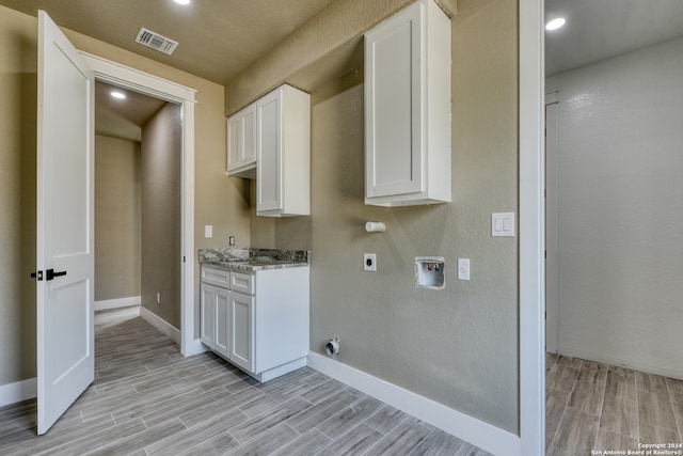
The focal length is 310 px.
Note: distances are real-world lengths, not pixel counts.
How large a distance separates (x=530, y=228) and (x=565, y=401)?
151 cm

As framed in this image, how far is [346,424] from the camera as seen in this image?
6.32 feet

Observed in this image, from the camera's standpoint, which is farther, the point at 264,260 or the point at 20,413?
the point at 264,260

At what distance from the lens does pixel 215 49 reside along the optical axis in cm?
267

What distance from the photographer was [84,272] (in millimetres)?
2301

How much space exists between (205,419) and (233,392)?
34 cm

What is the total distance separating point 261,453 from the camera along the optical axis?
1.68 metres

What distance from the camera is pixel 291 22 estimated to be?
233cm

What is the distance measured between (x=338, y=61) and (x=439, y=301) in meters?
1.81

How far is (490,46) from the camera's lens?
5.61 feet

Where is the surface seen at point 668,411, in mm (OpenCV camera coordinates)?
(2152, 1208, 2049)

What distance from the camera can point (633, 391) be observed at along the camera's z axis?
2.32 meters

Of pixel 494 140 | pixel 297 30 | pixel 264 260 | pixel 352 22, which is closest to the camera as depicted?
pixel 494 140

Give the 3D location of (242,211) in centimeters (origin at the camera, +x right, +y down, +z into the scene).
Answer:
(-110, -18, 346)

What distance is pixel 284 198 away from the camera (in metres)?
2.60

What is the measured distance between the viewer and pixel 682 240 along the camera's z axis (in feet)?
8.11

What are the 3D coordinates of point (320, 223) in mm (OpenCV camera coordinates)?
(-179, -37, 2674)

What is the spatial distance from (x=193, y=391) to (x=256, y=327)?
2.16 ft

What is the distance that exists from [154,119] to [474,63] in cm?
388

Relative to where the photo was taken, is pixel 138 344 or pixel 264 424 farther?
pixel 138 344

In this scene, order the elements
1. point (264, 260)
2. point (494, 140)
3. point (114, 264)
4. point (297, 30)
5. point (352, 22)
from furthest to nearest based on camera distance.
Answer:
point (114, 264) → point (264, 260) → point (297, 30) → point (352, 22) → point (494, 140)

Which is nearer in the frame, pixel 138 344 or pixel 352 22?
pixel 352 22

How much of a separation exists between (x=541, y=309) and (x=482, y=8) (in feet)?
5.42
